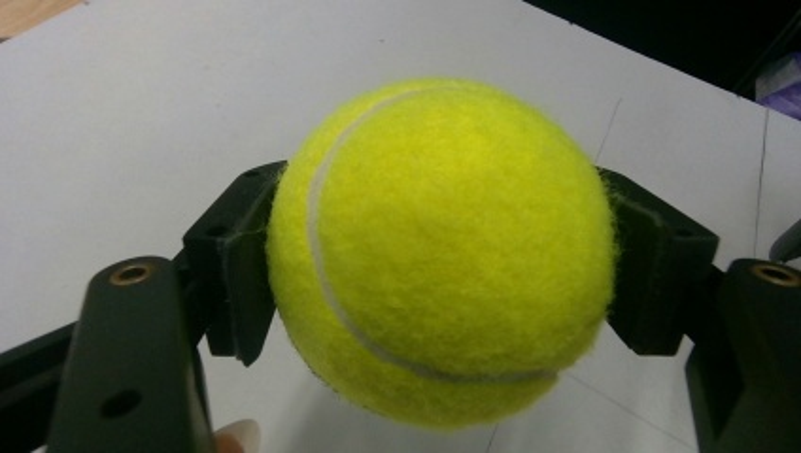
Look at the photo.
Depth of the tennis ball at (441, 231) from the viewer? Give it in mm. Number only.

49

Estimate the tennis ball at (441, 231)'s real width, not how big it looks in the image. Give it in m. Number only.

0.050

